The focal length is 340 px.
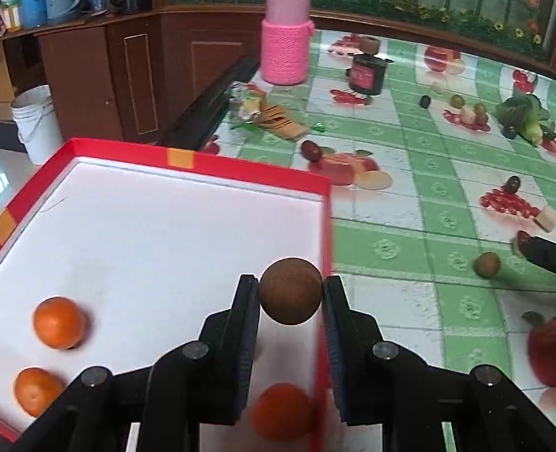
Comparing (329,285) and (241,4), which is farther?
(241,4)

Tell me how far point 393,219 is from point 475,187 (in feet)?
0.431

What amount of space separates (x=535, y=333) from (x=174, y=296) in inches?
10.97

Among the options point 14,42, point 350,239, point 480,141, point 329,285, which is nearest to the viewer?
point 329,285

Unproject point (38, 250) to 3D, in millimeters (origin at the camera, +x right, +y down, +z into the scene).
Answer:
(-193, 24, 227)

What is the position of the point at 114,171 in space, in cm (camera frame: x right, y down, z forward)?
(-16.0, -5.1, 30.3)

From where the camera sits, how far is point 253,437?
0.163 m

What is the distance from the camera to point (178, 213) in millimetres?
275

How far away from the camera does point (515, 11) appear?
1006mm

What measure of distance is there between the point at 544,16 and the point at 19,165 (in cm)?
282.6

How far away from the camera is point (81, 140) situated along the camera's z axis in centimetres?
29.1

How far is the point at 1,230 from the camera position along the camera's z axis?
0.211 meters

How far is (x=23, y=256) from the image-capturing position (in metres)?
0.220

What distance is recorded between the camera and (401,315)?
9.04 inches

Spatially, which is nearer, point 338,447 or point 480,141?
point 338,447

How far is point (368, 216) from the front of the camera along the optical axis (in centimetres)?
30.4

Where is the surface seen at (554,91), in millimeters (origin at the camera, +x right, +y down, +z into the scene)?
(608, -280, 524)

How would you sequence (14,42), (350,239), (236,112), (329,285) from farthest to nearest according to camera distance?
(14,42)
(236,112)
(350,239)
(329,285)

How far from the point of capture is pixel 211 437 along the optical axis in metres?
0.159

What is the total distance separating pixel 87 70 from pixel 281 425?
1.550 metres

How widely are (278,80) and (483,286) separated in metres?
0.417

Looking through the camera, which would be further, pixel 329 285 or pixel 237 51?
pixel 237 51

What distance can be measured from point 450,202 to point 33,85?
2.136m
